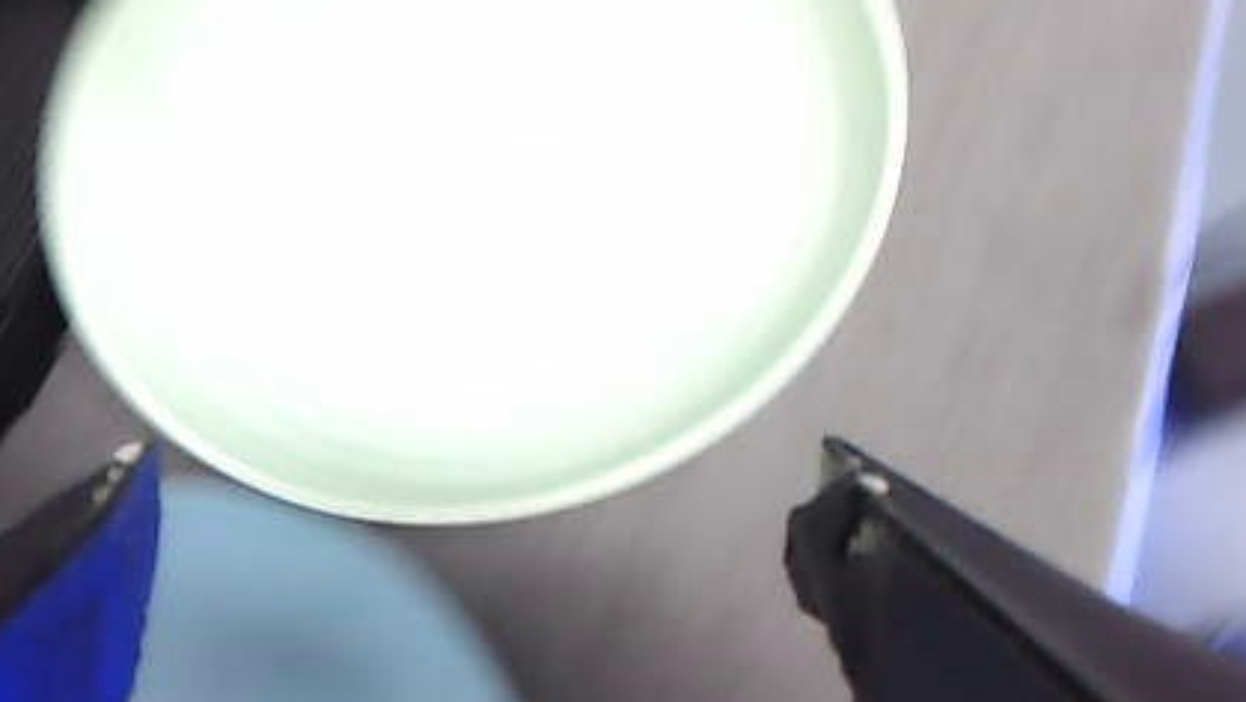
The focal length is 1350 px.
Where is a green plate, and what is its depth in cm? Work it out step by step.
Position in the image: (474, 162)
Edge pixels: (50, 104), (893, 191)
Size in pixels = sqrt((893 - 50)^2 + (191 - 104)^2) = 847 px
Physical size: about 19.0 cm
Distance from the camera = focal length * physical size / size in pixels = 1350 * 19.0 / 847 = 30.3 cm
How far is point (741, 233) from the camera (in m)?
0.293
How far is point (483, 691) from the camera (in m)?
0.307
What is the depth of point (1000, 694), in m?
0.095
